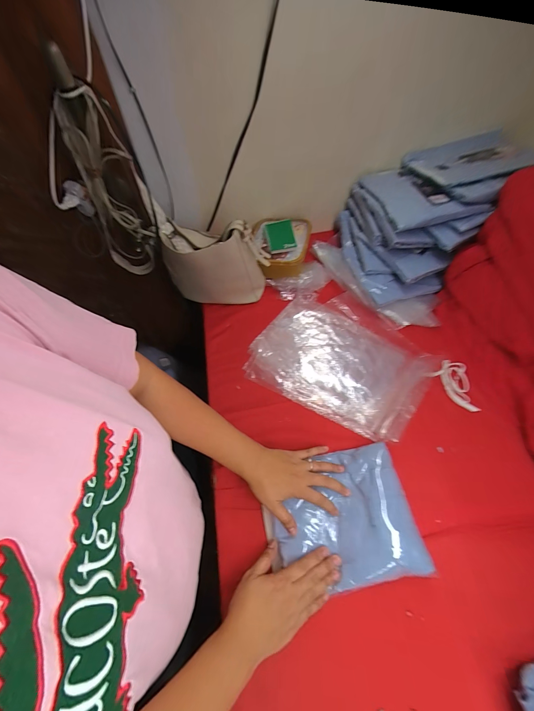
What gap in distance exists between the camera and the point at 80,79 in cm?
44.4

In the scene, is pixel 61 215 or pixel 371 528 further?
pixel 61 215

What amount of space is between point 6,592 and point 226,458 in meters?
0.303

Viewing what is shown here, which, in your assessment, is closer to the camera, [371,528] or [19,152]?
[371,528]

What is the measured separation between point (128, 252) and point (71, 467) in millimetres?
639

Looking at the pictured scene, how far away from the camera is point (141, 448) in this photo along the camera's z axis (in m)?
0.254

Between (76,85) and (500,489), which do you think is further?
(500,489)

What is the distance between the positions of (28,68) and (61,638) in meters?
0.703

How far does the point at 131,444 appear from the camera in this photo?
245mm

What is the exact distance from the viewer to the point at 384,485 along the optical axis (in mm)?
481

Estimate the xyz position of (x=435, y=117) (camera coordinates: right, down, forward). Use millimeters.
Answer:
(410, -579, 660)

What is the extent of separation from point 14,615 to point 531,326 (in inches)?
30.53

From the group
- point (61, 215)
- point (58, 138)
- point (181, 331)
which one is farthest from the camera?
point (181, 331)

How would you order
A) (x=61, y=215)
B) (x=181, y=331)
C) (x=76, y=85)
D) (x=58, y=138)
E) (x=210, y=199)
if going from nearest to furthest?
(x=76, y=85), (x=58, y=138), (x=61, y=215), (x=181, y=331), (x=210, y=199)

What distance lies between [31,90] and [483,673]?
1117 mm

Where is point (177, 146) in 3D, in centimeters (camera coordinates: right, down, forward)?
(-26.4, -61.9, 80.4)

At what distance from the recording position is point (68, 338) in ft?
0.838

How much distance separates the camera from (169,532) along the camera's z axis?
0.950ft

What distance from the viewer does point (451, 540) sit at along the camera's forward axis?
473 mm

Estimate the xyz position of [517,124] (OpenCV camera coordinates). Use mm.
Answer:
(699, -645, 759)

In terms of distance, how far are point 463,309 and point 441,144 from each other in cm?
52.0

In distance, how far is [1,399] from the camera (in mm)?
173

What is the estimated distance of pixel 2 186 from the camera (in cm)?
56.5
